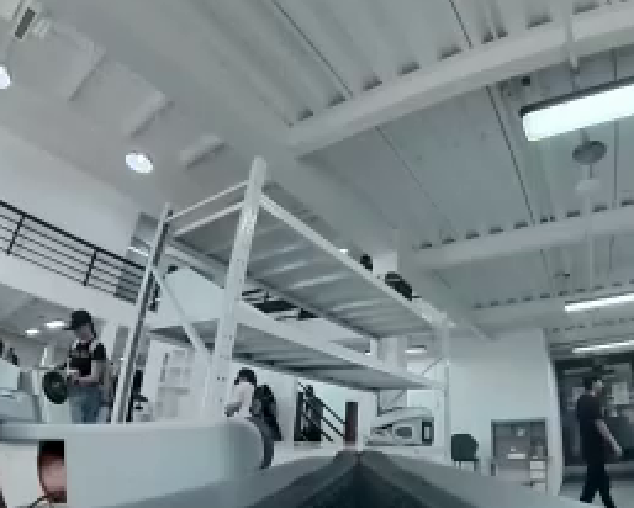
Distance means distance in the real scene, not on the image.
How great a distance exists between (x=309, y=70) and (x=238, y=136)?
0.586 metres

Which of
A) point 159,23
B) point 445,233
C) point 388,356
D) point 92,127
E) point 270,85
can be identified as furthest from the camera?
point 92,127

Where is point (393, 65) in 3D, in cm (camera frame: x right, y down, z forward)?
(41.6, -107.6, 196.2)

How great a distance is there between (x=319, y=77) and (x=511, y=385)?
558.7cm

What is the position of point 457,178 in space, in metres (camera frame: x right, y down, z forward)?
(1.085, -0.595, 2.743)

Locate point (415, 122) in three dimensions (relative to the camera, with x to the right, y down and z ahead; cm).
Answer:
(63.2, -87.0, 231.1)

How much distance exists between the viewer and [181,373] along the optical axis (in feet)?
19.588

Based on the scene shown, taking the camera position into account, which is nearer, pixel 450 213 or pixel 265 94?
pixel 265 94

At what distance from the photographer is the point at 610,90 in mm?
1391

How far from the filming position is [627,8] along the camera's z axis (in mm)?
1243

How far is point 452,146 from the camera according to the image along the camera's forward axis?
2.444 meters

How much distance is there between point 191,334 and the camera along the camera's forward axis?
1195 millimetres

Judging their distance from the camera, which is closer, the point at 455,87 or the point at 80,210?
the point at 455,87

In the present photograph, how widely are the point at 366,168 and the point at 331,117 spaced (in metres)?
0.669

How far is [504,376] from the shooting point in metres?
5.516

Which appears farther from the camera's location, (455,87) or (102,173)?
(102,173)

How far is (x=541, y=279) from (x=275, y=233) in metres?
3.910

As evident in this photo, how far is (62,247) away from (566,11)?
7.828m

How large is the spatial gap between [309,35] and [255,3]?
1.081ft

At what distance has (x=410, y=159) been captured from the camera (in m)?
2.623

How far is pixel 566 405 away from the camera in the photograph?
17.540 ft

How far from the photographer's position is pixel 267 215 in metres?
1.457

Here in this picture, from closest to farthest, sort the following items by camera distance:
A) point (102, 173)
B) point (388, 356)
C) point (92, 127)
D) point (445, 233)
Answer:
point (388, 356), point (445, 233), point (92, 127), point (102, 173)
